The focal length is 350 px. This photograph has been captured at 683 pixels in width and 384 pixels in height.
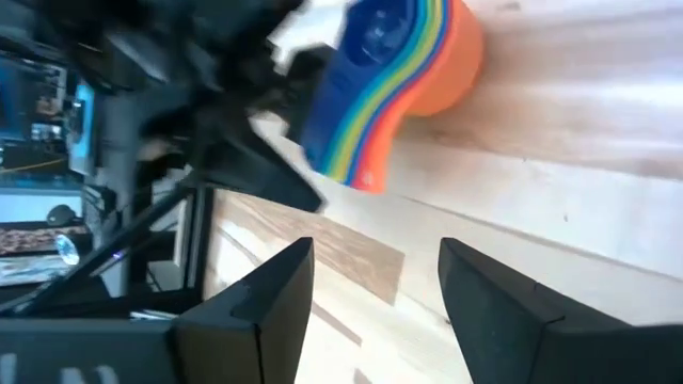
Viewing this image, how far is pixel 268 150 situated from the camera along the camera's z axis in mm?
196

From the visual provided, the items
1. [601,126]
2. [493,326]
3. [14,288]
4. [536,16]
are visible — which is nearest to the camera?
[493,326]

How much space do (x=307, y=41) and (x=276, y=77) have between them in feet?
0.546

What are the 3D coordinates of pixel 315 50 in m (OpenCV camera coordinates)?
(-0.024, -0.111, 0.267)

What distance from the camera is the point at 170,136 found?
0.189m

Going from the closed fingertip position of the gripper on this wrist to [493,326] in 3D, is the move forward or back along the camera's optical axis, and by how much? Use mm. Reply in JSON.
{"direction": "back", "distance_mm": 36}

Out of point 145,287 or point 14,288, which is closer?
point 145,287

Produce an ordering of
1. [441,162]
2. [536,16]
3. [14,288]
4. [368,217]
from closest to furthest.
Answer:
[536,16] → [441,162] → [368,217] → [14,288]

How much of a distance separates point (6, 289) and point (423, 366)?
4.375 metres

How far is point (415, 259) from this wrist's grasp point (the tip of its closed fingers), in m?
0.167

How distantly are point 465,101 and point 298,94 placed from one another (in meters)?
0.123

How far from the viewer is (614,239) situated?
0.174 meters

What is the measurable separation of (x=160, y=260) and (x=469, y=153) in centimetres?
87.1

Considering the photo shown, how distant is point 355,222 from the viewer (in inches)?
12.61

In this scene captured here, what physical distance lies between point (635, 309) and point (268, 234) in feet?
1.196

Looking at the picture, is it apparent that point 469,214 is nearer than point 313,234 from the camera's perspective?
Yes

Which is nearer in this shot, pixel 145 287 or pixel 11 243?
pixel 145 287

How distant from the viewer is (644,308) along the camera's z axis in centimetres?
16.4

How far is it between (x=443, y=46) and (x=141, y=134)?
16.4cm

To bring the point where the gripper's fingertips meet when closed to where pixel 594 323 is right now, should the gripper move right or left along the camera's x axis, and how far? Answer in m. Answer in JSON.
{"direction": "right", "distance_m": 0.031}

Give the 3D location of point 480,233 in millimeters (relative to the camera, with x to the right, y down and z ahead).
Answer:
(89, 25, 229)

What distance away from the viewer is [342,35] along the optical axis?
0.704 ft

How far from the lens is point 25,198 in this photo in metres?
4.620

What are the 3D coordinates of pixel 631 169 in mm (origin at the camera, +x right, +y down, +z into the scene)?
(141, -13, 170)

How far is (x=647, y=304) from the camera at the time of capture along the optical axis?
0.163 meters

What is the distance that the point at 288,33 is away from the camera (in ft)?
1.378

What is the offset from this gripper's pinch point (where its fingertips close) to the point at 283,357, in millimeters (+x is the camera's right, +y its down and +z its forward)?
(-24, 16, -36)
